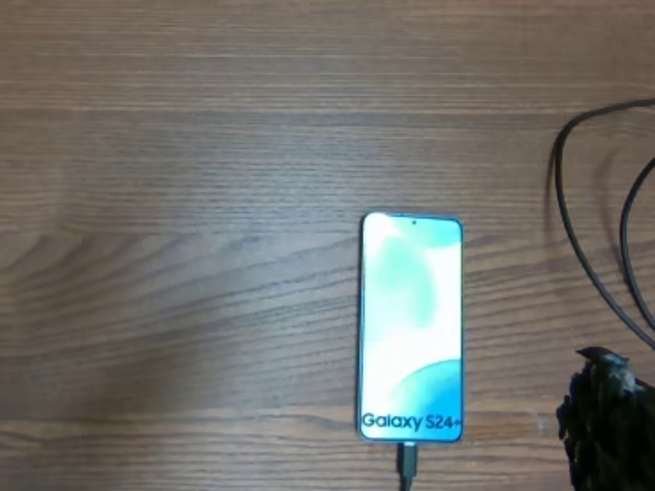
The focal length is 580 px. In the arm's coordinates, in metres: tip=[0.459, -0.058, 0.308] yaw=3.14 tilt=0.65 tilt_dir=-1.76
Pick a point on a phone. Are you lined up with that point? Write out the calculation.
Phone: at (408, 408)
Spot straight below the gripper: (187, 321)
Offset right in the picture: about 0.153 m
Offset up in the picture: about -0.059 m
Picture right, in the arm's axes = (cos(yaw), sin(yaw)) = (cos(3.14), sin(3.14)) = (-1.000, 0.002)
Picture up, in the arm's axes = (-sin(yaw), cos(yaw)) = (-0.002, -1.000)
Move = offset right * picture right + offset up * picture up = 0.153 * (-1.000, 0.002) + (-0.059) * (-0.002, -1.000) = (-0.153, 0.059) m
Goal = tip + move = (0.459, -0.058) + (-0.153, 0.059) = (0.306, 0.001) m
Length of the move = sqrt((-0.153)^2 + 0.059^2) = 0.164 m
Lined up (within 0.02 m)? 0.164 >= 0.02, so no
